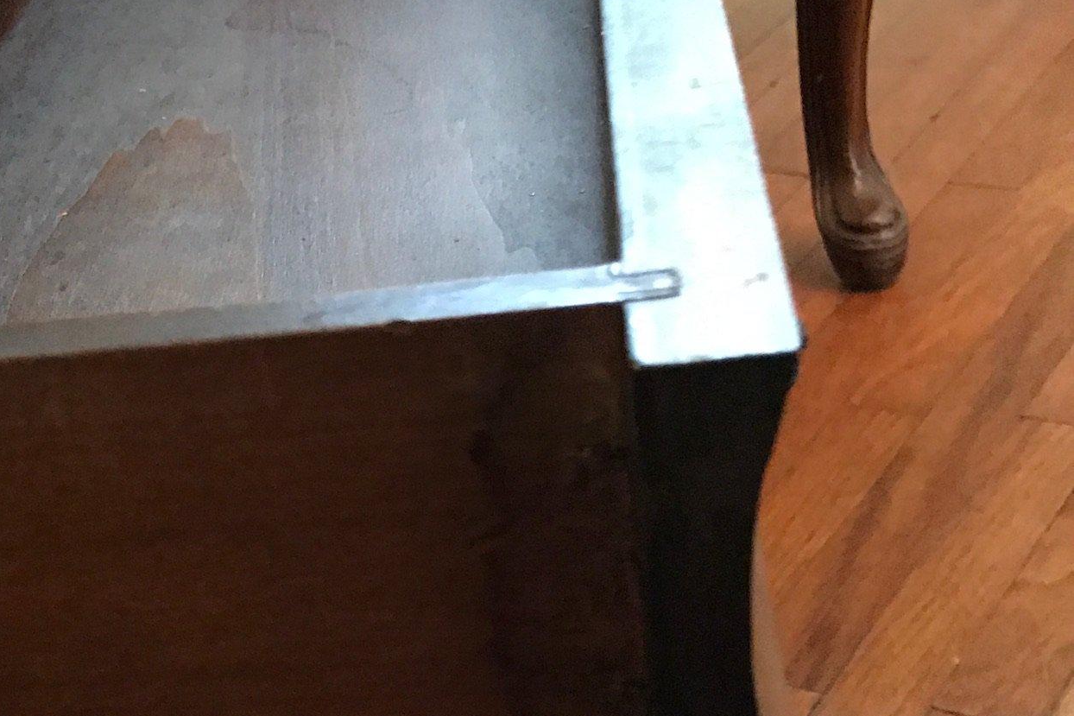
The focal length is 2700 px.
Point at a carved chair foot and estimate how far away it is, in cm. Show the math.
Pixel: (862, 226)
Opposite edges: (849, 166), (878, 292)
Apparent span = sqrt((878 - 849)**2 + (292 - 166)**2) = 129 px
Physical span ~ 6.5 cm
Depth = focal length * physical span / apparent span = 2700 * 6.5 / 129 = 136.0 cm
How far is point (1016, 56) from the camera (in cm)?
160.0
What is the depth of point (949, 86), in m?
1.581
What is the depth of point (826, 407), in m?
1.282
